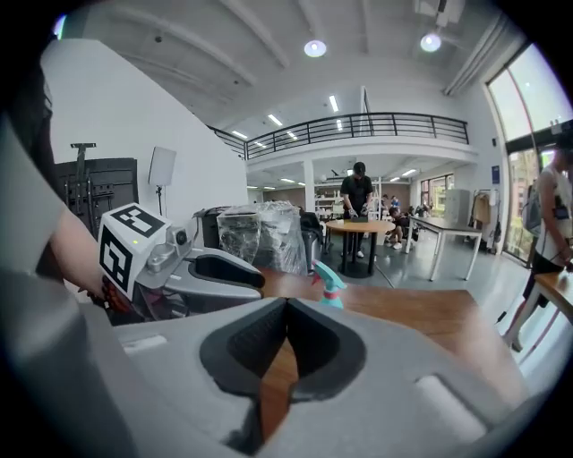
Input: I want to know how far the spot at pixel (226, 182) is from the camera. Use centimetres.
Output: It's roughly 218.1 centimetres from the lens.
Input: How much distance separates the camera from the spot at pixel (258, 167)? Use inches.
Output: It's 168.7 inches away.
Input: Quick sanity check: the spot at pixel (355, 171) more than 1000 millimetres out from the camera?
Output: yes
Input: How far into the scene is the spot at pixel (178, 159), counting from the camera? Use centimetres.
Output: About 132.7 centimetres from the camera.
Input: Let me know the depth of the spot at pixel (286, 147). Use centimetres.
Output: The camera is 401.4 centimetres from the spot at pixel (286, 147).
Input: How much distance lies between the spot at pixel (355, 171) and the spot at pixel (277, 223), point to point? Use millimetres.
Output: Just about 1739 millimetres.
